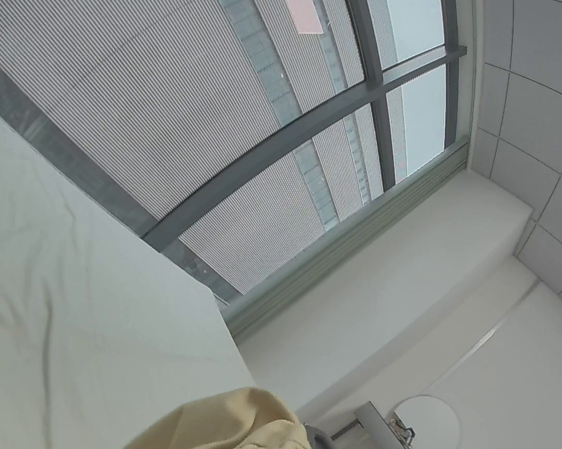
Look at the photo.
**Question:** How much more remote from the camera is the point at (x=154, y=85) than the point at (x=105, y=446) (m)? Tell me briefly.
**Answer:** 0.87 m.

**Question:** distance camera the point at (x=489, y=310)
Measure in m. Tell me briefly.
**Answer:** Its depth is about 2.08 m.

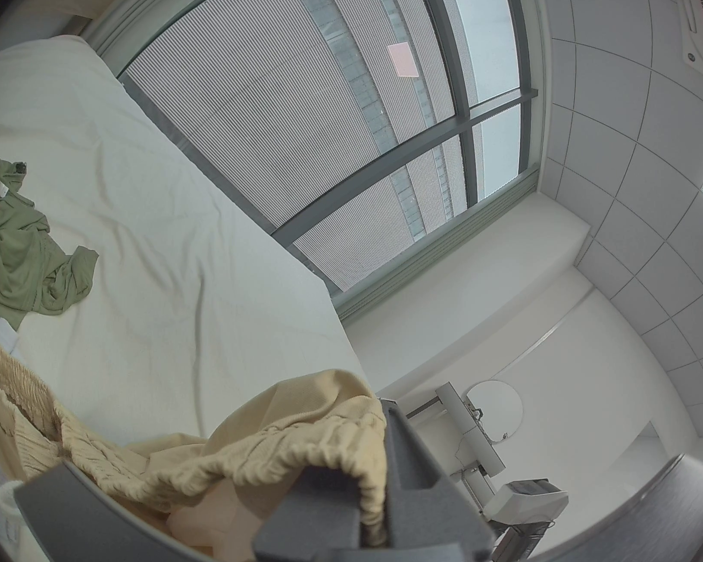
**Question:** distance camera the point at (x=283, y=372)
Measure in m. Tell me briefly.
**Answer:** Its depth is about 0.58 m.

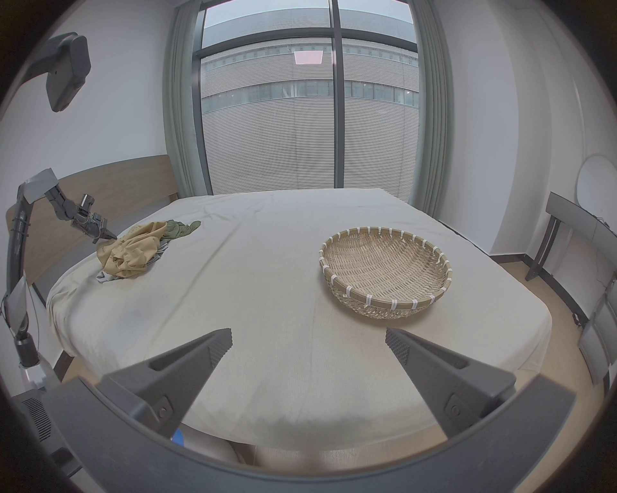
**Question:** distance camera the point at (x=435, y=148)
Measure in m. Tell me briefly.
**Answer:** Its depth is about 1.20 m.

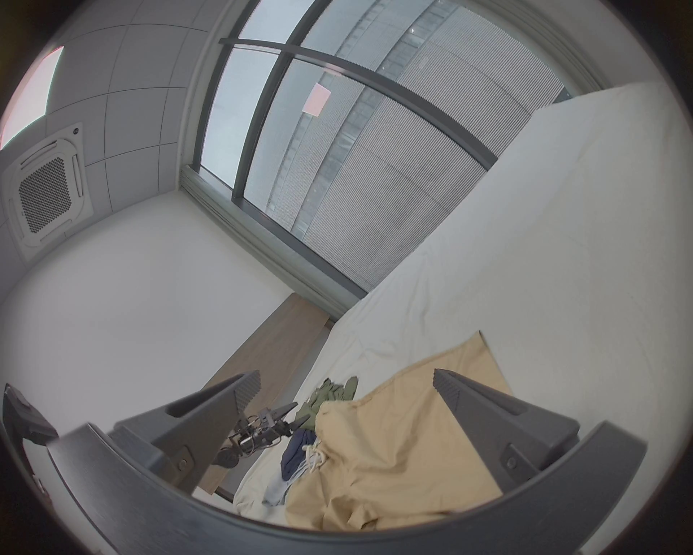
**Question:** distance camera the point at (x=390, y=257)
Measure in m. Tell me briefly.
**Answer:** Its depth is about 1.50 m.

